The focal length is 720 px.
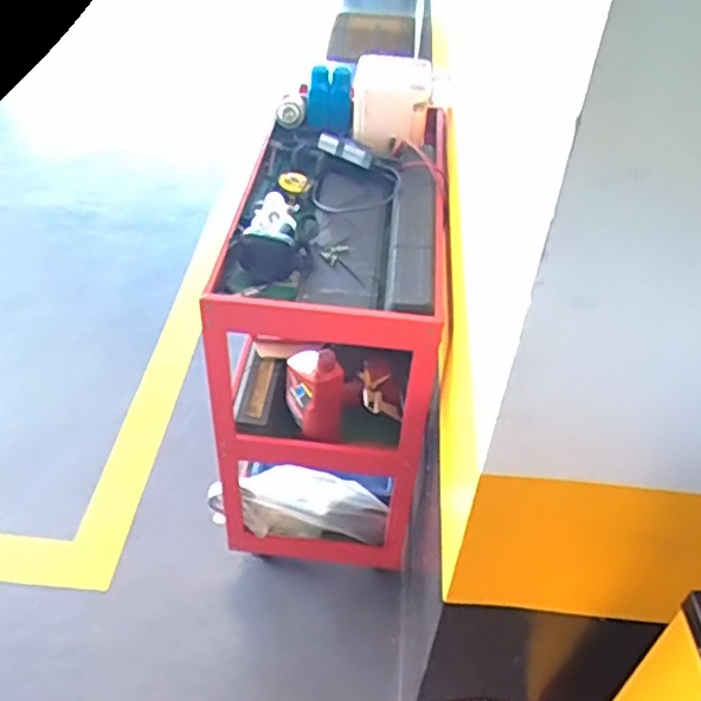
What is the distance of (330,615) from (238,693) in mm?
235

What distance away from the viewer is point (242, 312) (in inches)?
39.35

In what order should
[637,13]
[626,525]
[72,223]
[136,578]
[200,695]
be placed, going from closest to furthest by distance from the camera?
1. [637,13]
2. [626,525]
3. [200,695]
4. [136,578]
5. [72,223]

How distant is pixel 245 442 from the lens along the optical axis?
1185mm

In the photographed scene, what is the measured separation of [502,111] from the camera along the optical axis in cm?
102.9

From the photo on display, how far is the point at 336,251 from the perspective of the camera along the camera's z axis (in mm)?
1133

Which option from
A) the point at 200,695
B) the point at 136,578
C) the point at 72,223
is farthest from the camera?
the point at 72,223

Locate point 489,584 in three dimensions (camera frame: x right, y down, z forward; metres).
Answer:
(0.154, 0.259, 0.795)

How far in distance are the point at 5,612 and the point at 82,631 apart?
6.10 inches

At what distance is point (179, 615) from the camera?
1.44 meters

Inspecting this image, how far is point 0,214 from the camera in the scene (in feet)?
7.48

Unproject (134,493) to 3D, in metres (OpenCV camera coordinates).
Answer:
(-0.484, 0.320, 1.609)

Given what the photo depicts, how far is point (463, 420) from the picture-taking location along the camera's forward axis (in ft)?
3.07

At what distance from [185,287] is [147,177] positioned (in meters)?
0.70

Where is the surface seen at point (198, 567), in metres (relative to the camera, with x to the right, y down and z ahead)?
(-0.321, 0.459, 1.517)

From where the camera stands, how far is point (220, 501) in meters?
1.37

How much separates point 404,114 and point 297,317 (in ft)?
1.68

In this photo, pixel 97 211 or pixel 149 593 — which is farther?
pixel 97 211

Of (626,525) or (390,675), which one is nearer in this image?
(626,525)

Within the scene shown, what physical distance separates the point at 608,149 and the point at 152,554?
1.36m

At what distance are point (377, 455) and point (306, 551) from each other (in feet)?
1.03

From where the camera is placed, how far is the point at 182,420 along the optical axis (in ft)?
5.64

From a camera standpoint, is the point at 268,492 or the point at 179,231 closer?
the point at 268,492
